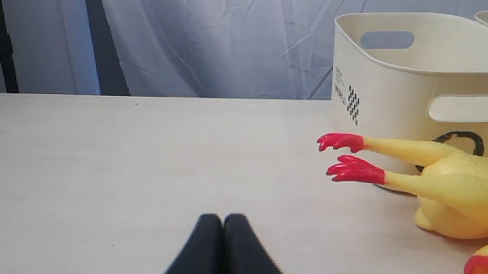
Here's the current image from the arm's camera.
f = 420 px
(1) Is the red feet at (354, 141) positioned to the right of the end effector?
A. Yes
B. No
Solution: A
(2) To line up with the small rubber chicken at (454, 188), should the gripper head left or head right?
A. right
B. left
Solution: A
